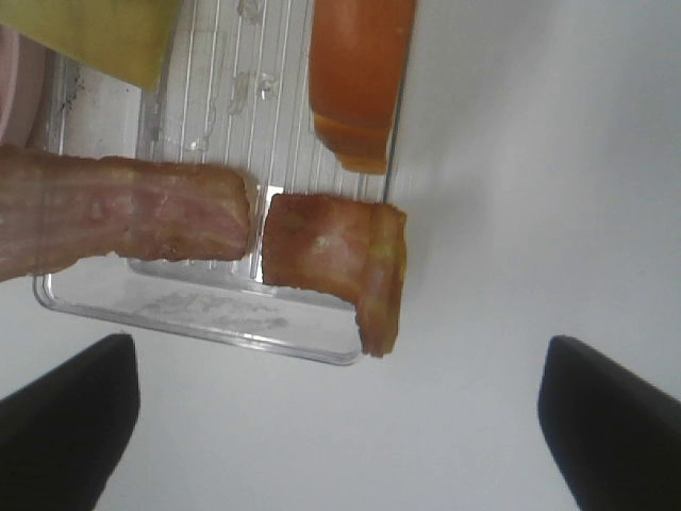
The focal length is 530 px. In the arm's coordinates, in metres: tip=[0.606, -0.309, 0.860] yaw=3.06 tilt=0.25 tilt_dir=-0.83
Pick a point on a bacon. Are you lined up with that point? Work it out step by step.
Bacon: pixel (342, 247)
Going straight down, the gripper lands at: (363, 313)
Error right in the picture ~ -0.018 m
Error up in the picture ~ 0.004 m
Picture right, in the arm's axes = (cos(yaw), sin(yaw)) = (cos(3.06), sin(3.06)) = (-0.997, 0.082)
Picture up, in the arm's axes = (-sin(yaw), cos(yaw)) = (-0.082, -0.997)
Move = error right * picture right + error up * picture up = -0.018 * (-0.997, 0.082) + 0.004 * (-0.082, -0.997) = (0.018, -0.005) m
Goal = tip + move = (0.606, -0.309) + (0.018, -0.005) = (0.624, -0.314) m
Distance to move = sqrt(0.018**2 + (-0.005)**2) = 0.019 m
Lined up (within 0.02 m)? 0.019 < 0.02, so yes
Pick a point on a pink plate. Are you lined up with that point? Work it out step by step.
Pink plate: pixel (22, 58)
Going straight down, the gripper lands at: (363, 313)
Error right in the picture ~ -0.153 m
Error up in the picture ~ 0.082 m
Picture right, in the arm's axes = (cos(yaw), sin(yaw)) = (cos(3.06), sin(3.06)) = (-0.997, 0.082)
Picture up, in the arm's axes = (-sin(yaw), cos(yaw)) = (-0.082, -0.997)
Move = error right * picture right + error up * picture up = -0.153 * (-0.997, 0.082) + 0.082 * (-0.082, -0.997) = (0.146, -0.094) m
Goal = tip + move = (0.606, -0.309) + (0.146, -0.094) = (0.752, -0.403) m
Distance to move = sqrt(0.146**2 + (-0.094)**2) = 0.174 m
Lined up (within 0.02 m)? 0.174 >= 0.02, so no
